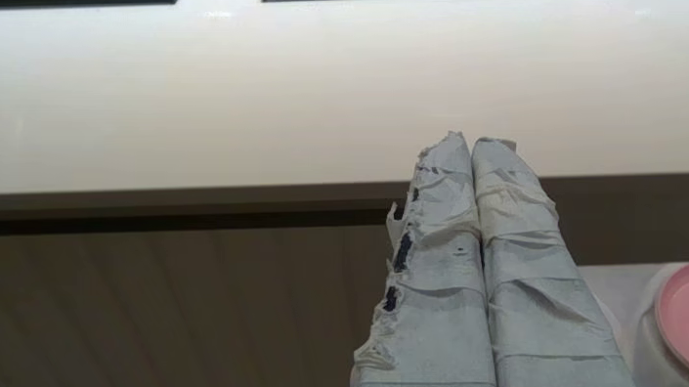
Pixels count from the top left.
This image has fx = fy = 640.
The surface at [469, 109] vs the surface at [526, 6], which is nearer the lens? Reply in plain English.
Looking at the surface at [469, 109] and the surface at [526, 6], what sits nearer the lens is the surface at [469, 109].

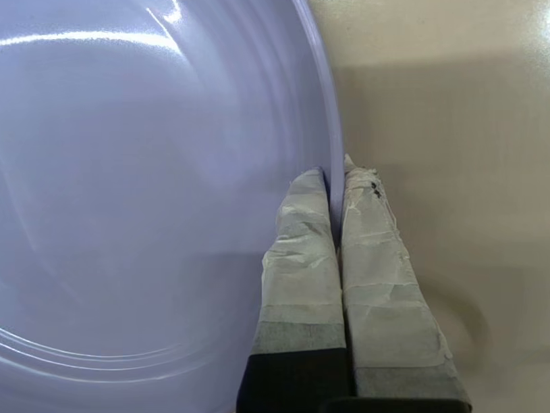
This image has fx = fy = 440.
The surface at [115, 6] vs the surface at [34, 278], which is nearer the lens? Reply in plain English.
Looking at the surface at [115, 6] and the surface at [34, 278], what sits nearer the lens is the surface at [115, 6].

